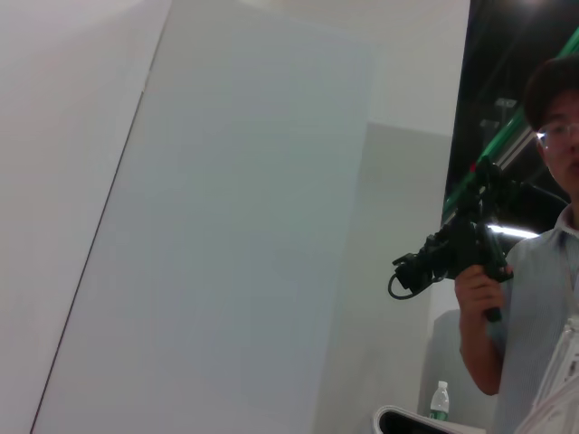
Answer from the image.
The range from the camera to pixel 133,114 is 95 centimeters.
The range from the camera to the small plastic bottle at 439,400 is 187 centimeters.
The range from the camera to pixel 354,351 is 188 centimeters.
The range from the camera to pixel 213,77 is 99 centimeters.
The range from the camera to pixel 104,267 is 86 centimeters.
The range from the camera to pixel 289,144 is 96 centimeters.
